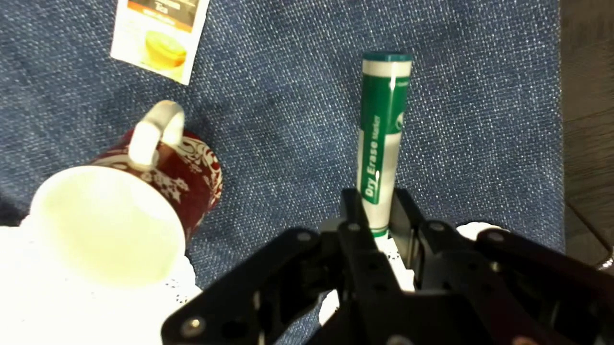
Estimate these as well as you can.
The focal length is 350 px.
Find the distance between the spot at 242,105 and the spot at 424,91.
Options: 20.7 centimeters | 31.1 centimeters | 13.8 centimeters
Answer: 13.8 centimeters
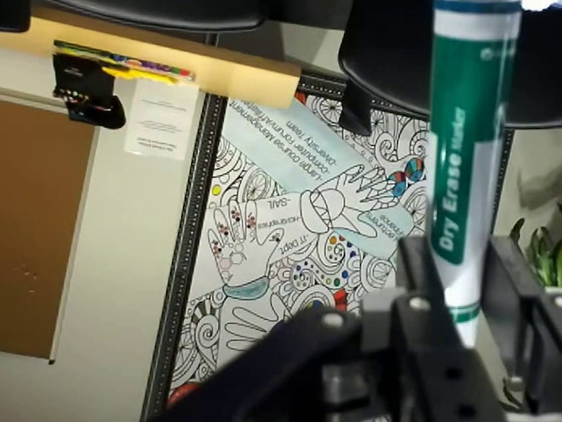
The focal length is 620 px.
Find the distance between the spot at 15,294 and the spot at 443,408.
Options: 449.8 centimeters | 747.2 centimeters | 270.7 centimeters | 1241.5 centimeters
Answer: 270.7 centimeters
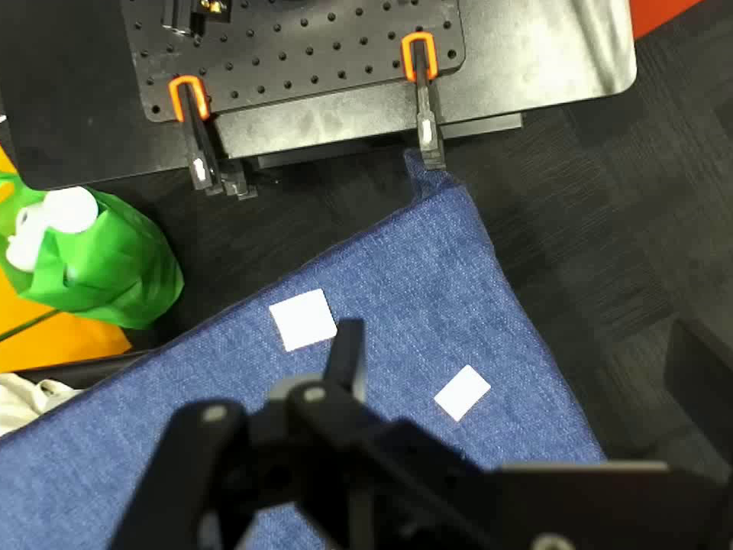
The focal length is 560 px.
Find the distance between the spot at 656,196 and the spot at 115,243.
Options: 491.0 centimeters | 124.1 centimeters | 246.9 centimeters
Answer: 124.1 centimeters
